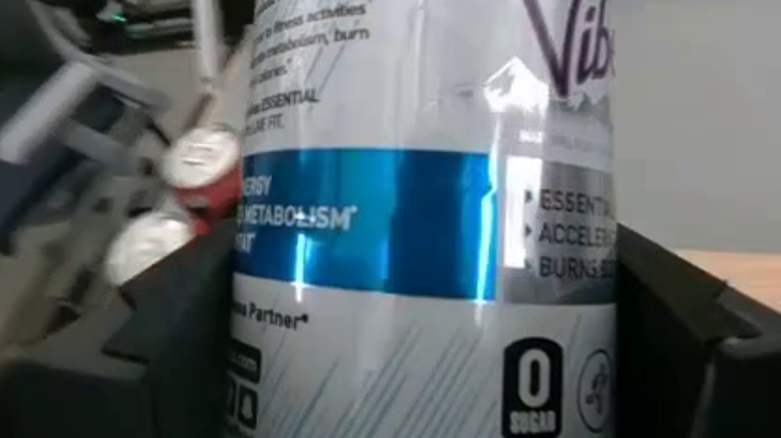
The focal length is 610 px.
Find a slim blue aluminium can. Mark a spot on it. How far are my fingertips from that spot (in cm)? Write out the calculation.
Where the fingertips would meet: pixel (376, 243), depth: about 10.9 cm
Slim blue aluminium can: pixel (422, 352), depth: about 7.2 cm
Ahead = object depth - fingertip depth = 7.2 - 10.9 = -3.7 cm
Right of the fingertips: about 0.2 cm
Down from the fingertips: about 0.7 cm
Straight-line distance = sqrt(ahead^2 + right^2 + down^2) = sqrt((-3.7)^2 + 0.2^2 + 0.7^2) = 3.8 cm
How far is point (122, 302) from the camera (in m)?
0.07
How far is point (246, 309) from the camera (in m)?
0.08
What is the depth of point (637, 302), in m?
0.07
